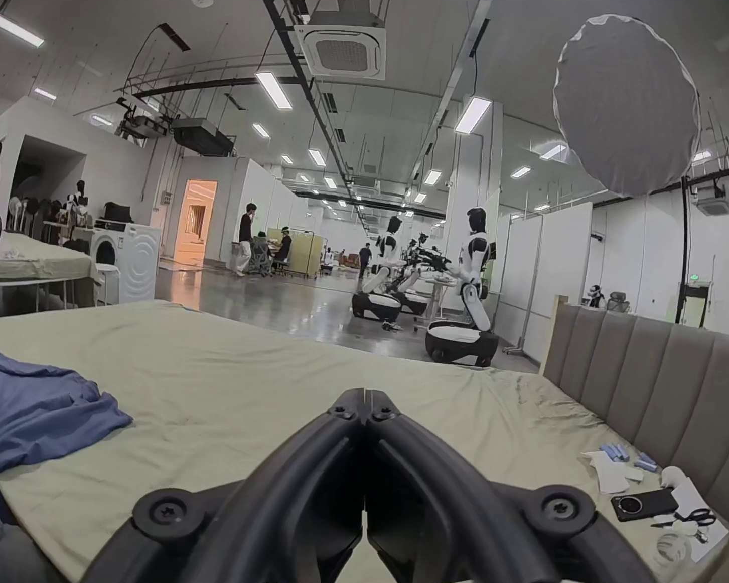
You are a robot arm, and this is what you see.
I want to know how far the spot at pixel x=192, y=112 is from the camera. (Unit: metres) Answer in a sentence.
The spot at pixel x=192, y=112 lies at roughly 6.03 m from the camera.
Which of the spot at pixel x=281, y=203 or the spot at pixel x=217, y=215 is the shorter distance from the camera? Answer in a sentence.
In the depth comparison of the spot at pixel x=281, y=203 and the spot at pixel x=217, y=215, the closer one is the spot at pixel x=217, y=215.
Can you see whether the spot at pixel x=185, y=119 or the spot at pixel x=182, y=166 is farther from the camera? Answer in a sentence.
Between the spot at pixel x=185, y=119 and the spot at pixel x=182, y=166, the greater distance from the camera belongs to the spot at pixel x=182, y=166.
